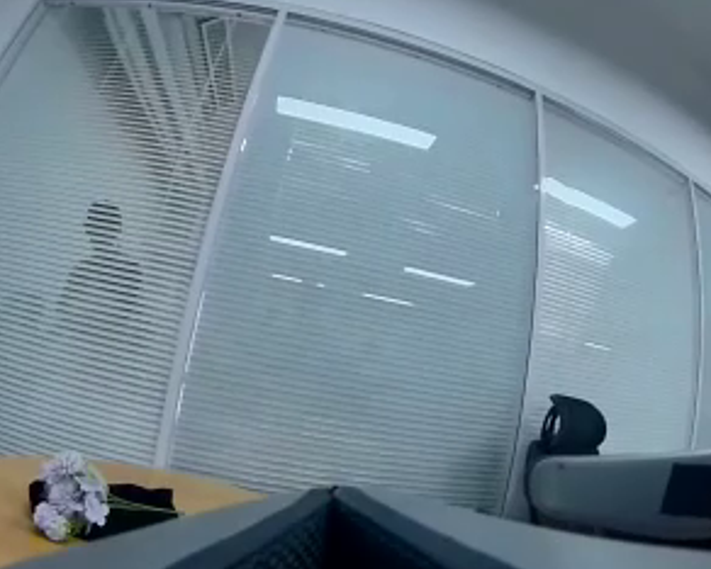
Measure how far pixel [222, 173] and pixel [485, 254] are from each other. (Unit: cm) 91.4 cm
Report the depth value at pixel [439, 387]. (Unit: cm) 111.2 cm
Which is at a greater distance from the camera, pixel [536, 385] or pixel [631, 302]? pixel [631, 302]
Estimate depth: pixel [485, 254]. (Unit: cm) 125.2 cm
